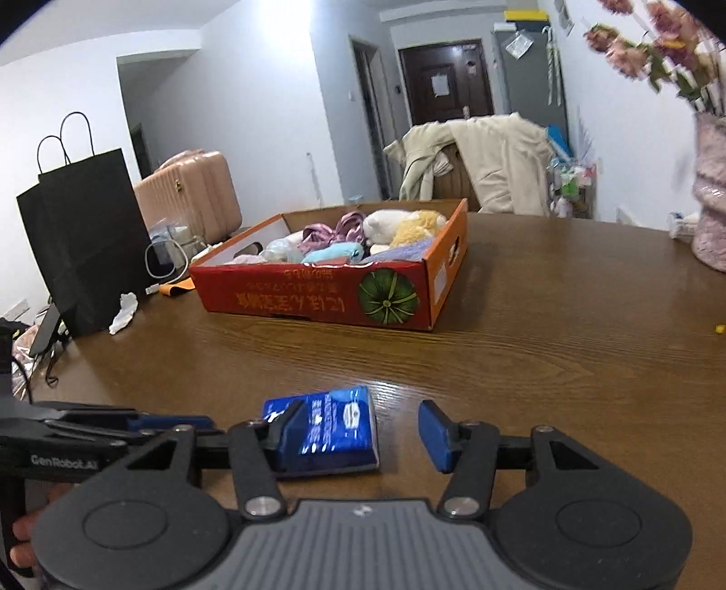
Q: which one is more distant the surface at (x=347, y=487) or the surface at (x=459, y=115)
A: The surface at (x=459, y=115).
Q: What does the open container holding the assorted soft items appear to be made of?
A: Printed cardboard
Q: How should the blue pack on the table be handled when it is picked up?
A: It should be grasped gently by its sides so that its soft contents and thin wrapper are not crushed or torn.
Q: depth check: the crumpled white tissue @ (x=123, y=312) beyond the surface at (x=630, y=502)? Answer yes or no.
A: Yes.
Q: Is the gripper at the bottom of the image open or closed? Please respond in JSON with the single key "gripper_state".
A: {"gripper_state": "open"}
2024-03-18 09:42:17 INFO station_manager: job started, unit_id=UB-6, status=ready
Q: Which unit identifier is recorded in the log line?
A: The unit identifier recorded in the log line is UB-6.
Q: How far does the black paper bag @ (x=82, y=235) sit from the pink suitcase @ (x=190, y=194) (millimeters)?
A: 279 mm.
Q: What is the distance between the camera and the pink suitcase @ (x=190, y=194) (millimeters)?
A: 651 mm.
